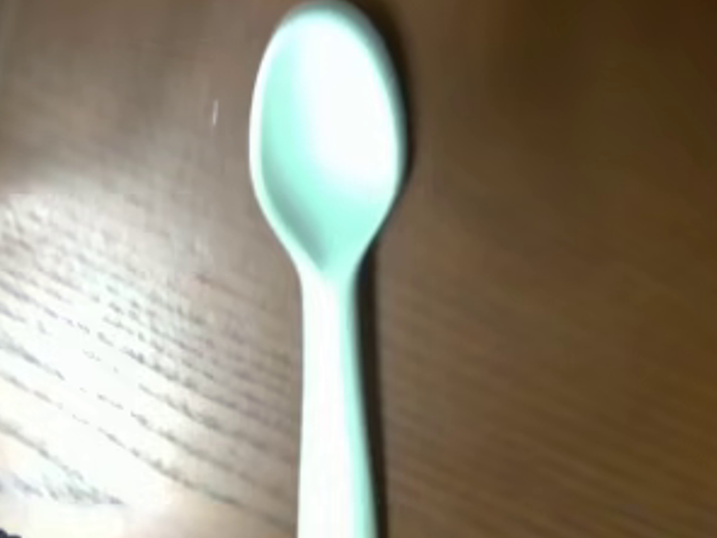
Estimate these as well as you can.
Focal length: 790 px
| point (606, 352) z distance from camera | 19.4 centimeters |
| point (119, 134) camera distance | 18.3 centimeters |
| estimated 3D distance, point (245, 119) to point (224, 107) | 0.6 centimeters |
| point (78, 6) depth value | 17.5 centimeters |
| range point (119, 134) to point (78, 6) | 2.8 centimeters |
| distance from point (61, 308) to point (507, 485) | 12.4 centimeters |
